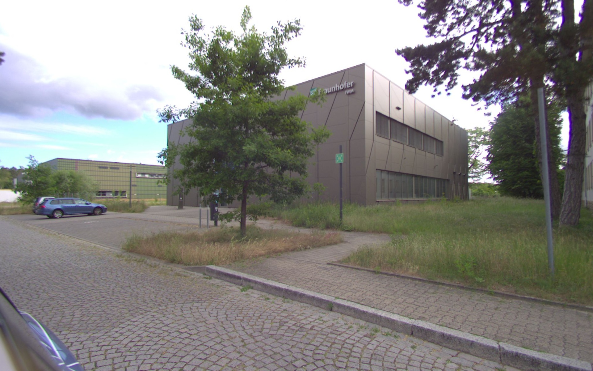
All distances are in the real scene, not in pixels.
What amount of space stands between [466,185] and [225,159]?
134 feet

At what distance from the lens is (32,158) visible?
102 ft

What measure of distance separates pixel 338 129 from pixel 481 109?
41.0 ft

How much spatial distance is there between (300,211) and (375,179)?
7.70m

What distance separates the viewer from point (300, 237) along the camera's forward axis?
1021 centimetres

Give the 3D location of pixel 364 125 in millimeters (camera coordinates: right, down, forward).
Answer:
(4915, -3886, 20719)

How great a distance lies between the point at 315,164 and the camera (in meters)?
8.80

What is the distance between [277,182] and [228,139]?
2.50 m

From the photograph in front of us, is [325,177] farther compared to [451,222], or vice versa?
[325,177]

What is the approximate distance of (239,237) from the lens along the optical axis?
35.6 feet

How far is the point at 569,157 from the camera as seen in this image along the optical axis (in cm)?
1008

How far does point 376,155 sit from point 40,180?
31810 mm

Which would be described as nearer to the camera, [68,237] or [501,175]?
[68,237]

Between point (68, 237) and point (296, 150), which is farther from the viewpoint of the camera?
point (68, 237)

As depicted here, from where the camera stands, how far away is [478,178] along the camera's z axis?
79.5m

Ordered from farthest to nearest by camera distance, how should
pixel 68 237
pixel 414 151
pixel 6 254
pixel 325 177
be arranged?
pixel 414 151 > pixel 325 177 > pixel 68 237 > pixel 6 254

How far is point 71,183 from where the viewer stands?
2449 inches

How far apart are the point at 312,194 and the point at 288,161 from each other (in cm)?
214

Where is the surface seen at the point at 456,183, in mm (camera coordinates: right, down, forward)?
(20240, -131, 38004)

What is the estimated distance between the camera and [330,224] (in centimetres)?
1339

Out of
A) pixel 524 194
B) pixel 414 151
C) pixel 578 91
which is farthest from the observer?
pixel 524 194

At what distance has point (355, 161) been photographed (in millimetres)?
20969

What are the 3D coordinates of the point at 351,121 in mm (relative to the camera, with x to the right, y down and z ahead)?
(4094, -4179, 21190)
